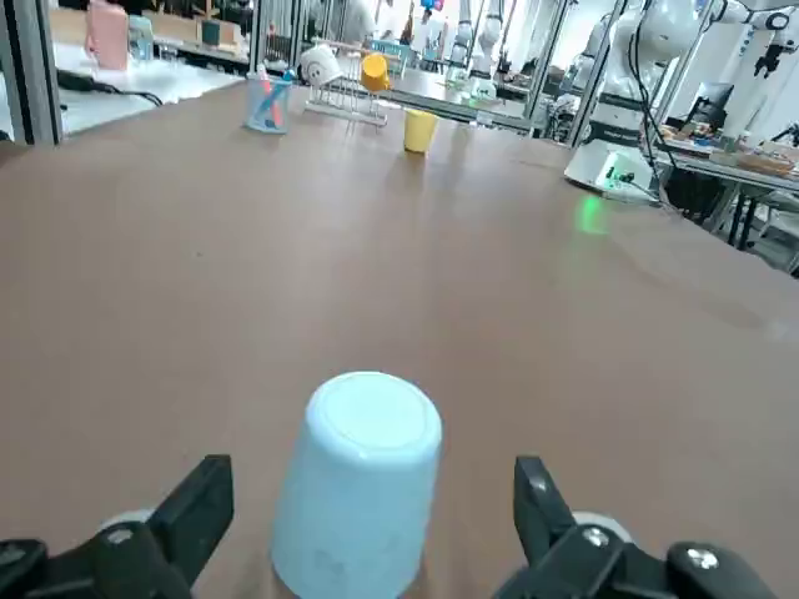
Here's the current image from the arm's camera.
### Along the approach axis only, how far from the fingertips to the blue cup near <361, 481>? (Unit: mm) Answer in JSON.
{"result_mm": 25}

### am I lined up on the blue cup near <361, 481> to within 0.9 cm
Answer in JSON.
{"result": false}

